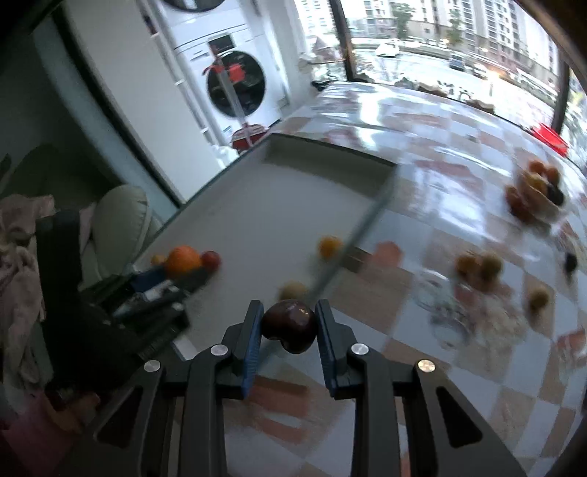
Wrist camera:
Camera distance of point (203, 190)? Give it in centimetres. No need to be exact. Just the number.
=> 29
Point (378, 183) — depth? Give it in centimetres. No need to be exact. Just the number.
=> 25
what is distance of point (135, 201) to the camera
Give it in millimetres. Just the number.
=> 550
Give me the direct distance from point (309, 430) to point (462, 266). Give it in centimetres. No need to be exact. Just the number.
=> 20
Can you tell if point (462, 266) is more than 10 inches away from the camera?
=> no
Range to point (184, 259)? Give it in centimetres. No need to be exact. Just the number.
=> 19
